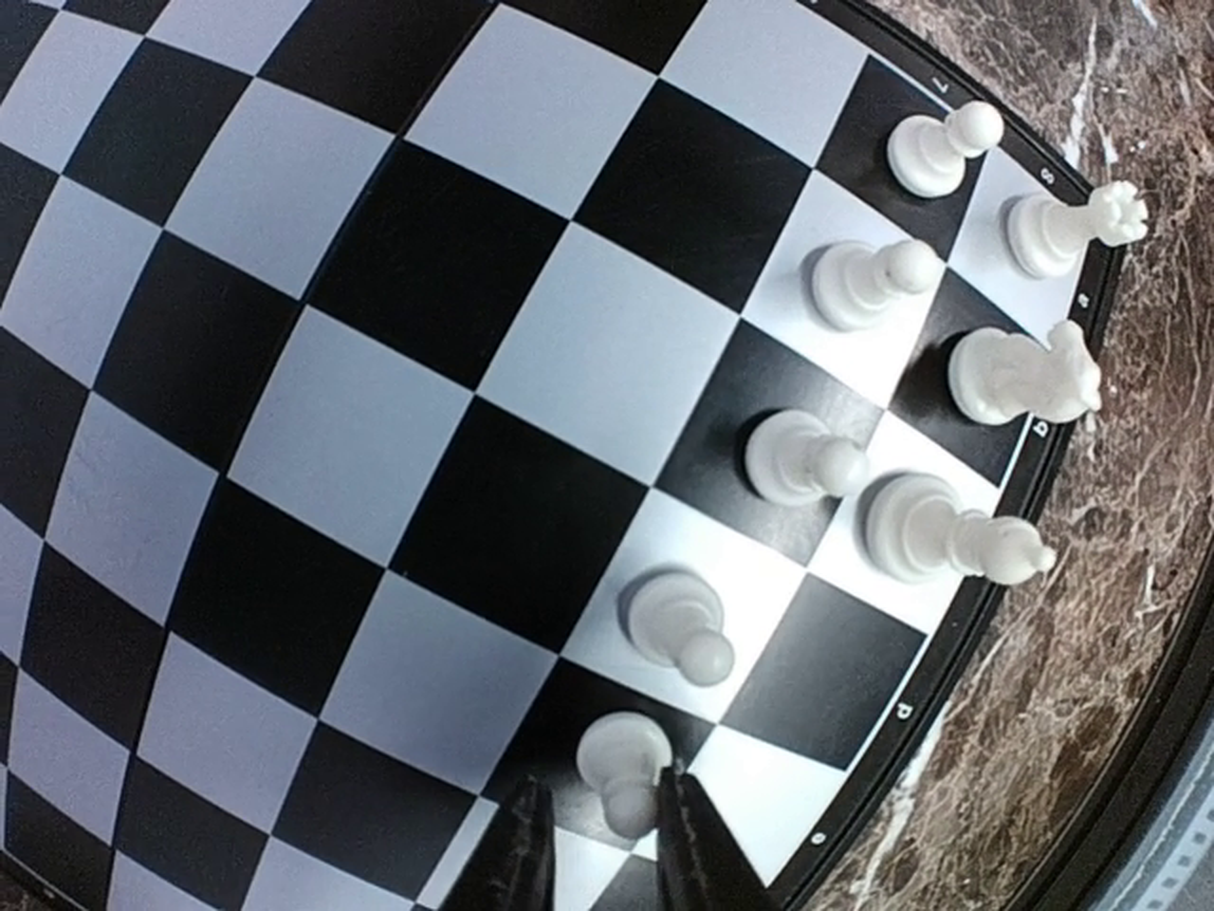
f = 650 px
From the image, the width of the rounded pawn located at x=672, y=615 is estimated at 0.6 inches.
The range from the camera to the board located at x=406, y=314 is 3.9 inches.
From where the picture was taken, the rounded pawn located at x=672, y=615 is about 3.8 inches away.
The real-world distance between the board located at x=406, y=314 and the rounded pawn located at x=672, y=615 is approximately 2.5 inches.
